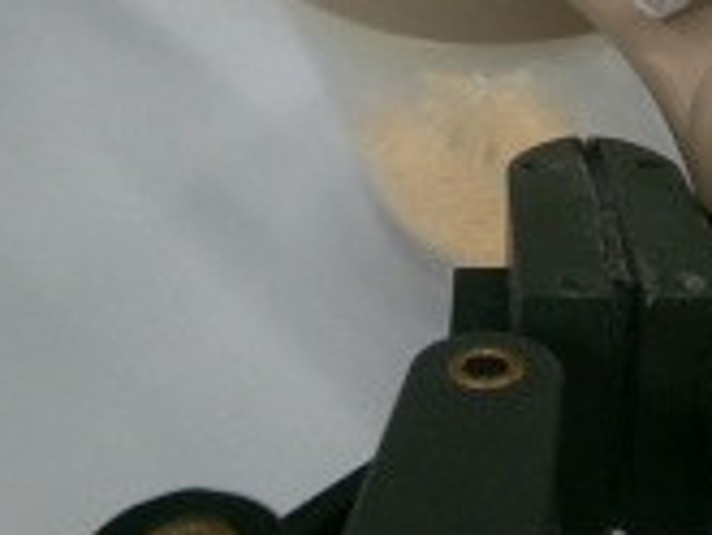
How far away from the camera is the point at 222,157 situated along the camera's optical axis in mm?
198

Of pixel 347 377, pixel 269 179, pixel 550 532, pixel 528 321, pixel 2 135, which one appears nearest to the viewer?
pixel 550 532

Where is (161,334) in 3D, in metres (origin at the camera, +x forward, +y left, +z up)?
(0.185, 0.035, -0.012)

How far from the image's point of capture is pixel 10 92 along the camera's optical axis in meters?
0.222

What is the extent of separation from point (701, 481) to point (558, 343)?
16 mm

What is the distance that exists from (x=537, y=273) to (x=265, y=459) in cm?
10.1

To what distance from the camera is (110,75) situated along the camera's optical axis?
0.709ft

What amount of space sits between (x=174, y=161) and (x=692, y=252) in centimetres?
14.2

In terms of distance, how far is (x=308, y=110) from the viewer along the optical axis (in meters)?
0.196

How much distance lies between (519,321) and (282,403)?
0.100 meters

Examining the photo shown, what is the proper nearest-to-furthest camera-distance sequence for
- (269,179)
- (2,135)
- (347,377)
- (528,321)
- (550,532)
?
(550,532) → (528,321) → (347,377) → (269,179) → (2,135)

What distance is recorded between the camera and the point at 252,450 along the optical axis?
0.170 meters

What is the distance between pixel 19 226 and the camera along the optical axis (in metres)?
0.206

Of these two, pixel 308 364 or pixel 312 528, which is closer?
pixel 312 528

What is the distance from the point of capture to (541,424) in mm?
63

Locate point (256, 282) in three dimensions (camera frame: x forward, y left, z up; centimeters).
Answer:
(18.3, 1.8, -0.2)

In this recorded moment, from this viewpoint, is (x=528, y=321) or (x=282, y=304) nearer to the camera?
(x=528, y=321)

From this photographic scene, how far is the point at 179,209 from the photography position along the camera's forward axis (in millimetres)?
196

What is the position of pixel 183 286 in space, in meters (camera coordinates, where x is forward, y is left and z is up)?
(0.188, 0.032, -0.003)

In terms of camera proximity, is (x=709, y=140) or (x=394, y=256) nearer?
(x=709, y=140)

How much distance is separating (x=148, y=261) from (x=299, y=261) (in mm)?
31

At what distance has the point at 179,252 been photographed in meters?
0.191

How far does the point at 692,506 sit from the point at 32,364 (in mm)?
144
